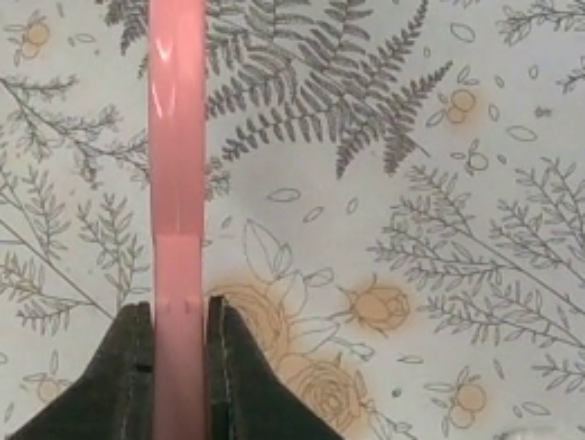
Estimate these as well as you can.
Q: I need to know which of the spot at (400, 113) and the spot at (110, 425) is farther from the camera.
A: The spot at (400, 113).
Q: Please give distance of the spot at (99, 288) from the spot at (556, 37). Use cm.
A: 19.9 centimeters.
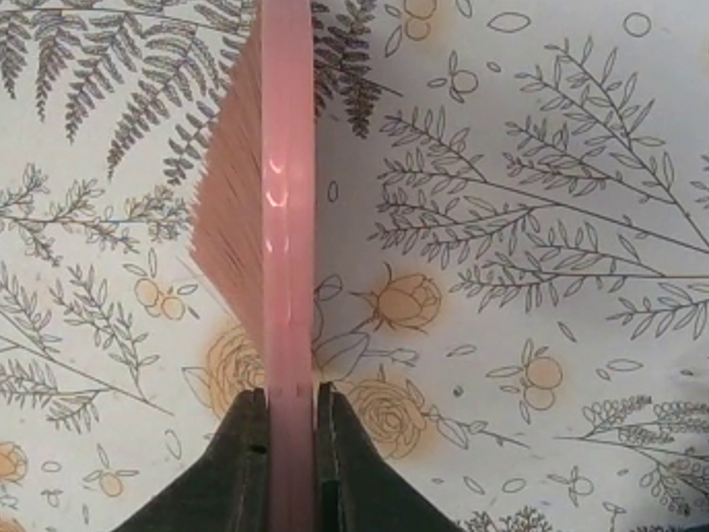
Q: I need to know which of the spot at (126, 184) and the spot at (320, 401) is farther from the camera.
A: The spot at (126, 184).
Q: Please give distance of the spot at (137, 81) from the spot at (602, 209). Use cm.
A: 14.4 centimeters.
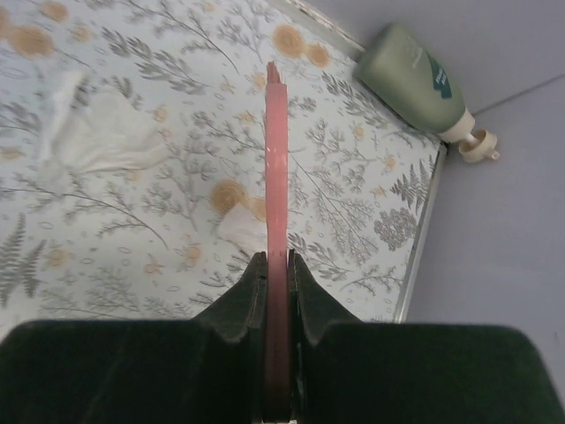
Q: I need to know which of the spot at (26, 270) and the spot at (421, 260) is farther from the camera.
A: The spot at (421, 260).
Q: Please give distance of the spot at (161, 54) from the spot at (192, 109). Use cm.
A: 6.2 centimeters.
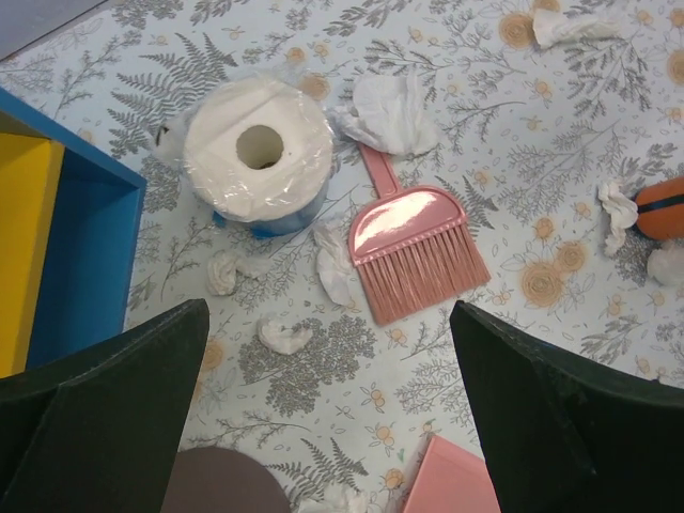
Q: I need to know which of the spot at (169, 388) and the spot at (579, 403) is farther from the camera.
A: The spot at (169, 388).
Q: Please give distance of the spot at (64, 305) from the spot at (466, 480). Use cm.
A: 41.4 centimeters.
